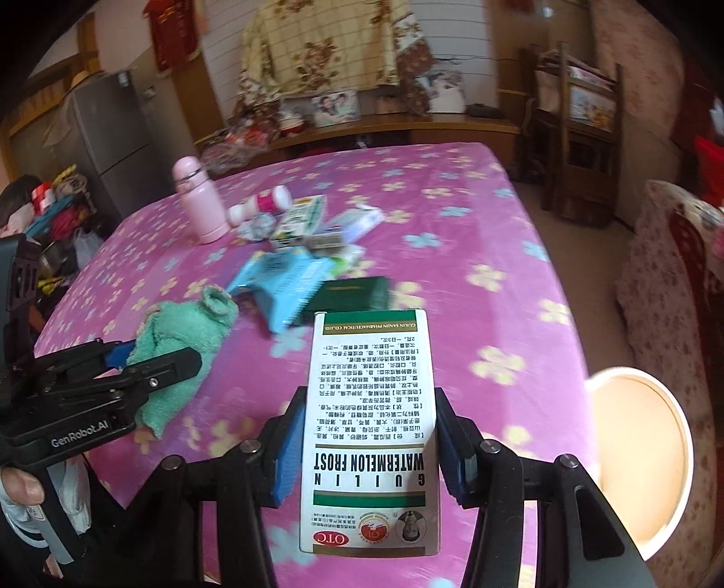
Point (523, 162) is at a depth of 1275 millimetres.
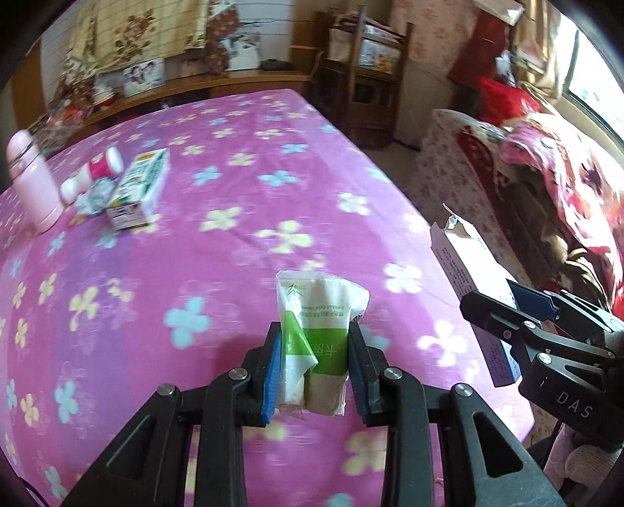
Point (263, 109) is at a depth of 447 millimetres.
